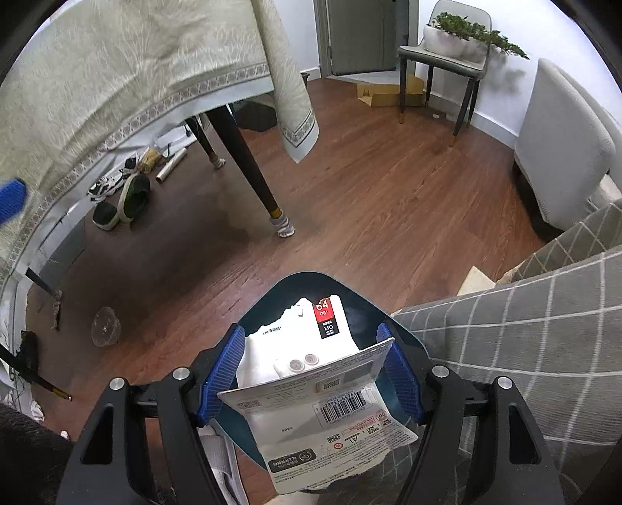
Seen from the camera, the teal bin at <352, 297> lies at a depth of 29.3 cm.
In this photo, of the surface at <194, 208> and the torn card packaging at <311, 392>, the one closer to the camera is the torn card packaging at <311, 392>.
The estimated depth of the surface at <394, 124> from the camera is 104.0 cm.
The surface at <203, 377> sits 7.3 cm from the camera.
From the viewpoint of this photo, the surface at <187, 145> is 113.1 cm away.
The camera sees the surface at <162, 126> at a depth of 24.4 cm.
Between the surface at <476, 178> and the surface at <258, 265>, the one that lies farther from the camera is the surface at <476, 178>.
